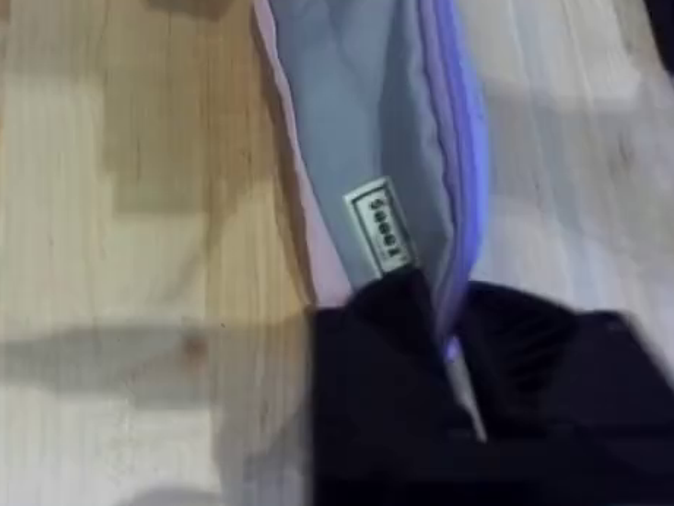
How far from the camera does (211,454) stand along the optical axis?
0.736ft

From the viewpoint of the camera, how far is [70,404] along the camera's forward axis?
0.216 m

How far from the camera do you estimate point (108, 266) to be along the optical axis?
0.235 meters

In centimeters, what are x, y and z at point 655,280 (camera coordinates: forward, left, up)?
(30.5, -17.6, -1.5)

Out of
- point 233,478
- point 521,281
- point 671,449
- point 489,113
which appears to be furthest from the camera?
point 489,113

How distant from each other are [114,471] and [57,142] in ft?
0.495

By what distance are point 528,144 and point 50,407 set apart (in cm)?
27.8

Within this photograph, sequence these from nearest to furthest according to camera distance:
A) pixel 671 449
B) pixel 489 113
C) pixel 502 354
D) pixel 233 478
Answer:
1. pixel 671 449
2. pixel 502 354
3. pixel 233 478
4. pixel 489 113

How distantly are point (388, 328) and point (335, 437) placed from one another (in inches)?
1.74

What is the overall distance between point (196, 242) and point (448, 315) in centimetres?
12.7

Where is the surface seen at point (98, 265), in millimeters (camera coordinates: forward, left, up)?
(234, 107, -6)

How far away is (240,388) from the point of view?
0.770 ft

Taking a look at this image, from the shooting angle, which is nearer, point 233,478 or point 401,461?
point 401,461

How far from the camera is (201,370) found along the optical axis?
0.233 meters

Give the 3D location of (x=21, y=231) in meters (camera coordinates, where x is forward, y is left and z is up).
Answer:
(0.230, 0.141, 0.009)

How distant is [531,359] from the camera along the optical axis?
0.510 ft

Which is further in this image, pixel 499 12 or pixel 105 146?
pixel 499 12

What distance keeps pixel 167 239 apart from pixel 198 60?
99 millimetres

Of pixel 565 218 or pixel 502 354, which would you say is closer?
pixel 502 354

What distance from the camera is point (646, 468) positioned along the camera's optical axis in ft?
0.352

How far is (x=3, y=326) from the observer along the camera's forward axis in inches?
8.57

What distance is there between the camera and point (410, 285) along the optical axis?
17.9cm

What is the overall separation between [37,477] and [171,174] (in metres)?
0.142
